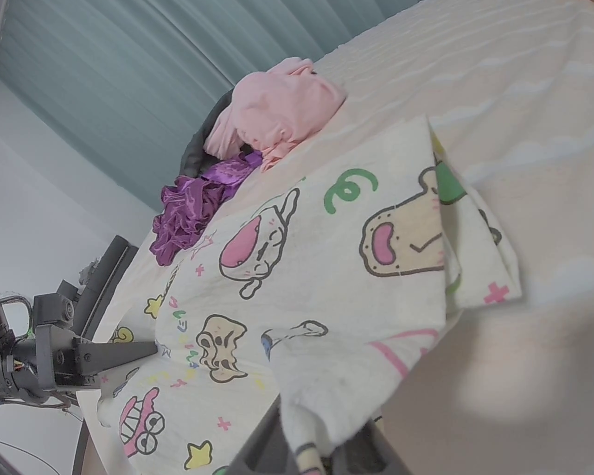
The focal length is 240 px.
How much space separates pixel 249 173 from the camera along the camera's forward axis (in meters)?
0.398

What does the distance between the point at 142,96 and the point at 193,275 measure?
6.486 feet

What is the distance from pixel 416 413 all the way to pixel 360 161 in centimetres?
10.1

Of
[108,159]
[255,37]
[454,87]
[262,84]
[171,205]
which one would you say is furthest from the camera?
[108,159]

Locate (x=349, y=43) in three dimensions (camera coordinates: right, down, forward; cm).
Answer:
(19.8, -78.0, 80.2)

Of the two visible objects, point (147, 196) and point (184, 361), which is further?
point (147, 196)

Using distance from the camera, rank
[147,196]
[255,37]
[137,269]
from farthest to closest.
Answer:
[147,196] → [255,37] → [137,269]

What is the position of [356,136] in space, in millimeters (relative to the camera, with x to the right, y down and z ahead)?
(60, -106, 235)

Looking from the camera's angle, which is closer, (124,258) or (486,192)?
(486,192)

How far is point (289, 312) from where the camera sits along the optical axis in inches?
3.98

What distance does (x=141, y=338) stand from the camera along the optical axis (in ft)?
0.576

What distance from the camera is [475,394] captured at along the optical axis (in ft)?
0.195

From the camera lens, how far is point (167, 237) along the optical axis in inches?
17.38

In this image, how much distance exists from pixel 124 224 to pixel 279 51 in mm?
2055

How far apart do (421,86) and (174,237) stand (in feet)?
1.402

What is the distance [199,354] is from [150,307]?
8.6 cm

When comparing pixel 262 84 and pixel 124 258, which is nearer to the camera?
pixel 262 84

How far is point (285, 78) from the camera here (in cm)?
30.1

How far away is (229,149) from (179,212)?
5.69 inches

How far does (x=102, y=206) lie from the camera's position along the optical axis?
6.419ft

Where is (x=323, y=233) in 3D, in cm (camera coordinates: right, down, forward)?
(1.1, -0.2, 9.7)

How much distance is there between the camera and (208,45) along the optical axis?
46.43 inches

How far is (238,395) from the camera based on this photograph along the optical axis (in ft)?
0.346
